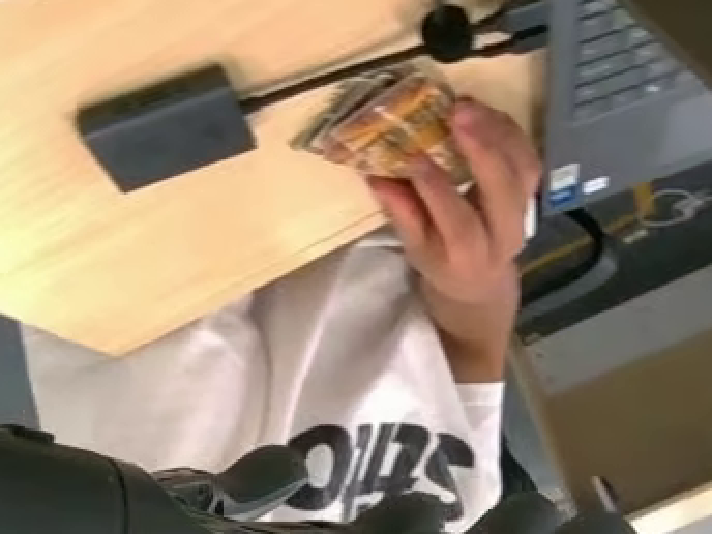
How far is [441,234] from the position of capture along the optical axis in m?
0.518

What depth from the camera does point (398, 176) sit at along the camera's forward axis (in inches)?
19.96

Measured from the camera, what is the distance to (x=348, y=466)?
64.3cm

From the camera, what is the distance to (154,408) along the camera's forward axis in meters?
0.586

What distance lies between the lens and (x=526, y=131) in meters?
0.536
